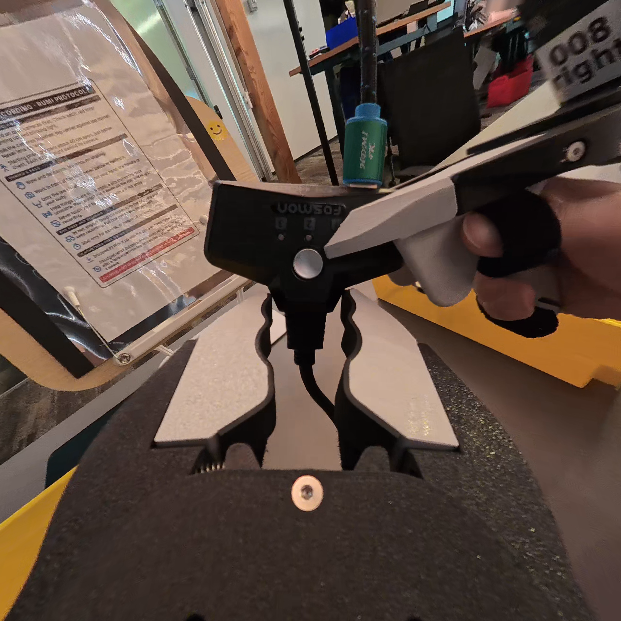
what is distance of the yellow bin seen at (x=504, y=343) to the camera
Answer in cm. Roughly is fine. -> I'd estimate 29 centimetres.
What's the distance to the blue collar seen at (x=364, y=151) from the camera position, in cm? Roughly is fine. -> I'd say 12 centimetres.
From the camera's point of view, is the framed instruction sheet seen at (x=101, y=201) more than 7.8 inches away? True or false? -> true
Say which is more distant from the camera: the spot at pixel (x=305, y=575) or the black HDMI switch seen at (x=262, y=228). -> The black HDMI switch seen at (x=262, y=228) is farther.
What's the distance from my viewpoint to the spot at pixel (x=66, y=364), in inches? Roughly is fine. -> Depth: 11 inches.
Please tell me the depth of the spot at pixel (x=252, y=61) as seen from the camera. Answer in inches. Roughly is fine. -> About 91 inches.
